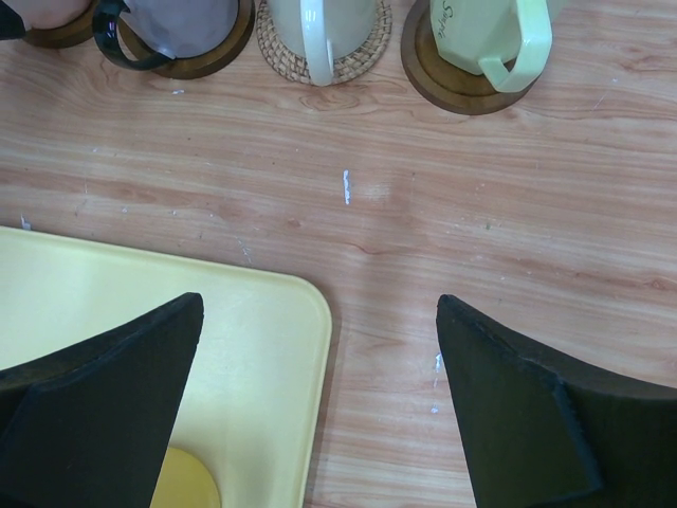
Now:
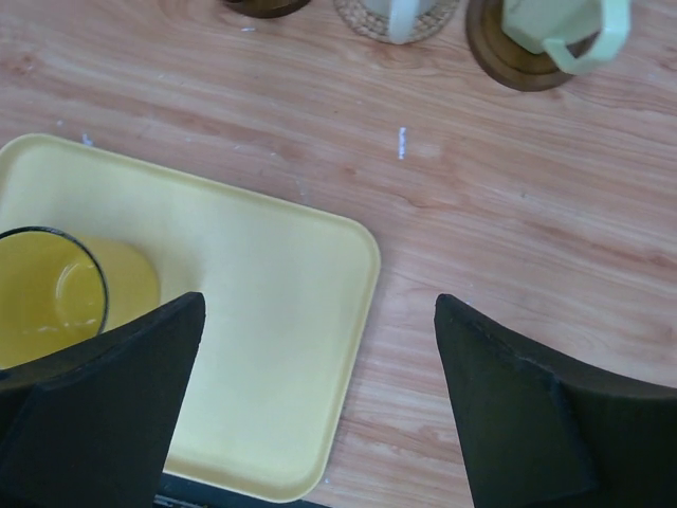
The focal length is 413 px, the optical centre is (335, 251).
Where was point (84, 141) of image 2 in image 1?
[22, 225]
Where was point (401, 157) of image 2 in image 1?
[347, 202]
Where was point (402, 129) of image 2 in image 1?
[345, 172]
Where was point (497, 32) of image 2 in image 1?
[435, 58]
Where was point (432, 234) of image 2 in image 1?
[389, 282]
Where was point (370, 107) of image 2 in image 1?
[309, 153]
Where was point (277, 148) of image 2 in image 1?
[215, 209]
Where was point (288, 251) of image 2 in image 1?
[234, 317]
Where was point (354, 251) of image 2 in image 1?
[305, 310]
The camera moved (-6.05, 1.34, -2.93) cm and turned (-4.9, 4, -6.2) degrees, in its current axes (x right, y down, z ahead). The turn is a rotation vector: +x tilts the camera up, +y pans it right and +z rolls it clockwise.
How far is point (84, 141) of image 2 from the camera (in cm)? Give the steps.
In image 1: (22, 225)
Lens distortion: small
Corrected for the turn = (22, 225) rotated by (4.9, -4, 6.2) degrees = (-24, 149)
Shift in x = -24 - 84 = -108 px
Pixels from centre = -24 - 335 = -359 px
Depth = (focal length * move right - pixels from centre * move ahead) / shift = (413 * (-6.05) - (-359) * (-2.93)) / (-108) = (-2498.65 - 1051.87) / (-108) = -3550.52 / (-108) = 32.9 cm
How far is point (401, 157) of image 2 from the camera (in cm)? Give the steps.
In image 1: (347, 202)
Lens distortion: small
Corrected for the turn = (347, 202) rotated by (4.9, -4, 6.2) degrees = (325, 166)
Shift in x = 325 - 401 = -76 px
Pixels from centre = 325 - 335 = -10 px
Depth = (focal length * move right - pixels from centre * move ahead) / shift = (413 * (-6.05) - (-10) * (-2.93)) / (-76) = (-2498.65 - 29.3) / (-76) = -2527.95 / (-76) = 33.3 cm
